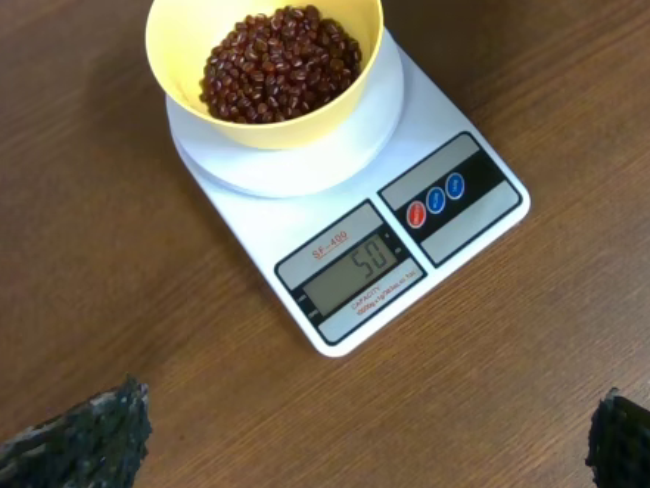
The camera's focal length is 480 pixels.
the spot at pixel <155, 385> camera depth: 11 inches
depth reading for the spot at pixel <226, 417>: 11 inches
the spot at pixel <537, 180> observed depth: 11 inches
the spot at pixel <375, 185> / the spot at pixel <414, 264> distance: 2 inches
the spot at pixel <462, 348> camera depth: 10 inches
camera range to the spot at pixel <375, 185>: 11 inches
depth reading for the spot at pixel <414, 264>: 11 inches
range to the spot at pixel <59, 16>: 15 inches
